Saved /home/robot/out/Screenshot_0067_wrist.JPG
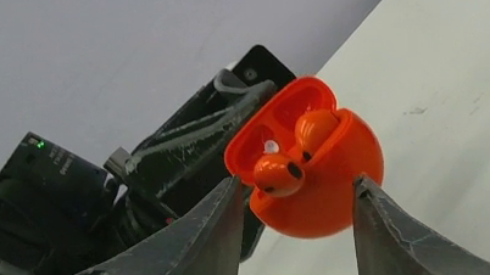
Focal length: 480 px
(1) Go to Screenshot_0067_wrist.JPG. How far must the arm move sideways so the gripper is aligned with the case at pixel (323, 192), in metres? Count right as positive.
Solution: +0.008
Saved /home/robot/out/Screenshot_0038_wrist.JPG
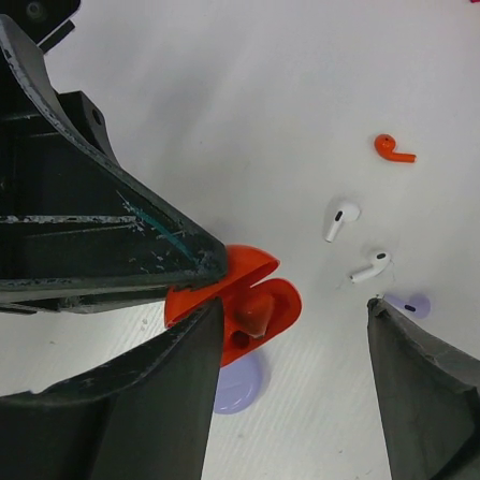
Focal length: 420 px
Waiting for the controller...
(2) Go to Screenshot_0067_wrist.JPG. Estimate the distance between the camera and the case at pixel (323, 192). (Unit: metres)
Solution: 0.153
